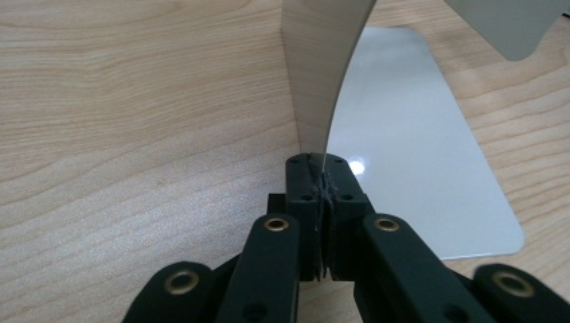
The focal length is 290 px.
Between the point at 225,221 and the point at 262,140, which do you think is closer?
the point at 225,221

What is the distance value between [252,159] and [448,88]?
11.6 centimetres

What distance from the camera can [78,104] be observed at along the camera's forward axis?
0.408 feet

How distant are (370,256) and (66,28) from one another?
17.9 cm

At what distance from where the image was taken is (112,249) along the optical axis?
0.096 metres

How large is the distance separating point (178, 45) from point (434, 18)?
0.165m

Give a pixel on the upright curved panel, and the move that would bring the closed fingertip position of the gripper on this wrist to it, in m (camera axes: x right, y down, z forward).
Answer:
(320,74), offset (0.001, -0.033, -0.027)

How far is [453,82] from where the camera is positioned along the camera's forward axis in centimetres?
16.0

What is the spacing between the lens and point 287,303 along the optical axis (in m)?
0.049

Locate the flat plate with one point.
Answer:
(417,147)

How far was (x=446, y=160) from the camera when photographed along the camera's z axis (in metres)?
0.132

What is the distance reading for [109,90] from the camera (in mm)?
130

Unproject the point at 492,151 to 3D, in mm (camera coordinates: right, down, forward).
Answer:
(98, -5, 138)

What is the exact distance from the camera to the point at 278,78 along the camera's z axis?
14.7cm

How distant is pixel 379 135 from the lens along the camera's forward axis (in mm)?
135

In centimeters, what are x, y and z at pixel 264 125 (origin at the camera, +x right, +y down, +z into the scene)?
(-1.0, -1.6, 13.0)

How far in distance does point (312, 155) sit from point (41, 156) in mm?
103

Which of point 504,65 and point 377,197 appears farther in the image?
point 504,65

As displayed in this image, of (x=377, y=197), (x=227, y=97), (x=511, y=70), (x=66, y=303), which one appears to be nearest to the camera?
(x=66, y=303)
